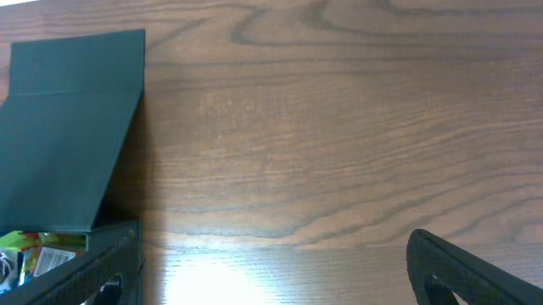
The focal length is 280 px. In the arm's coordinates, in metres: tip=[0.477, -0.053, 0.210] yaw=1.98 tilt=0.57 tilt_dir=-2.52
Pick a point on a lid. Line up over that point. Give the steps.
Lid: pixel (69, 107)
Where the gripper would land: (295, 206)
Offset right in the image ≈ -0.285 m
Offset up in the image ≈ 0.120 m
Image right, in the arm's axes = (cos(yaw), sin(yaw)) = (cos(1.98), sin(1.98)) = (-0.398, 0.917)
Image up, in the arm's axes = (-sin(yaw), cos(yaw)) = (-0.917, -0.398)
Move = offset right × image right + offset up × image up = -0.285 × (-0.398, 0.917) + 0.120 × (-0.917, -0.398) = (0.003, -0.309) m
New position = tip + move = (0.477, -0.053) + (0.003, -0.309) = (0.480, -0.362) m
Length of the move = √(0.003² + (-0.309)²) = 0.309 m
Already lined up (within 0.02 m)? 0.309 ≥ 0.02, so no
